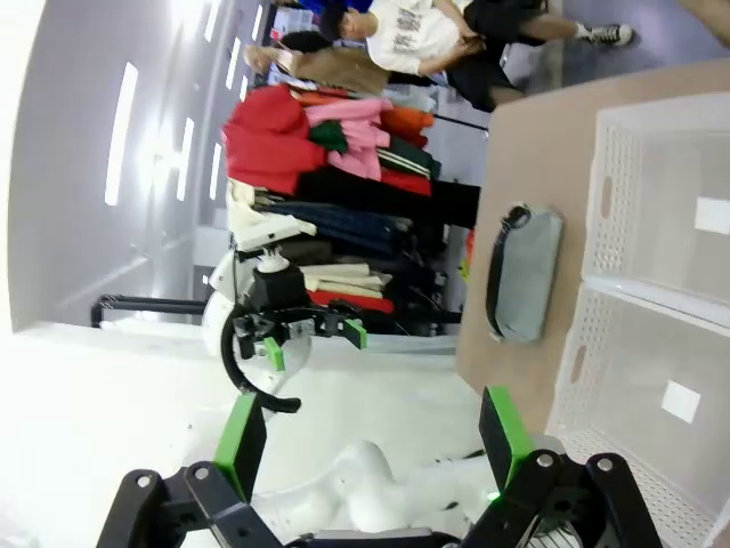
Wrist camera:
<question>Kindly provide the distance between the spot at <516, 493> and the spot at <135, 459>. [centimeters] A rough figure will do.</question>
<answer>209 centimeters</answer>
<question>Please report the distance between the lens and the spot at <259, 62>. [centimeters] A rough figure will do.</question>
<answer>265 centimeters</answer>
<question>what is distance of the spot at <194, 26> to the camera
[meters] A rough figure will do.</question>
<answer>3.46 meters</answer>
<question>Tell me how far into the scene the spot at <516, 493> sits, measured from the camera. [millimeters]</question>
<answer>85 millimeters</answer>
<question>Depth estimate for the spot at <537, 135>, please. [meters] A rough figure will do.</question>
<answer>0.66 meters</answer>
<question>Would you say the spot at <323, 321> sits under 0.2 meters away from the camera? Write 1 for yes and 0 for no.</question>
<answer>0</answer>
